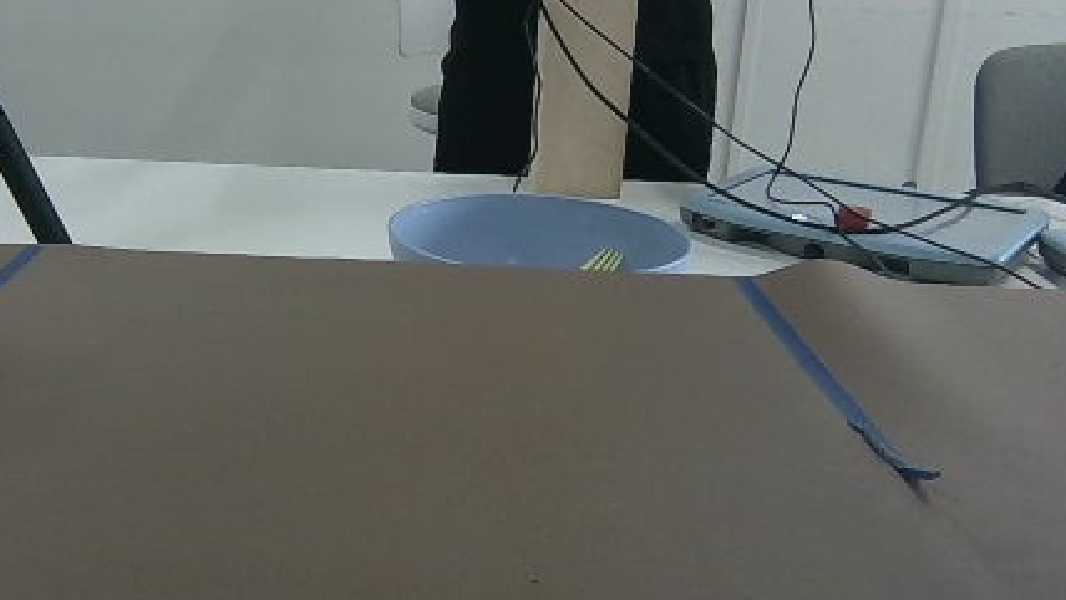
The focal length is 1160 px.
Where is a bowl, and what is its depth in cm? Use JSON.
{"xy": [469, 230], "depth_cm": 81.5}
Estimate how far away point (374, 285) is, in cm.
62.2
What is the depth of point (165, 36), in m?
2.469
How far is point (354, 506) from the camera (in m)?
0.394
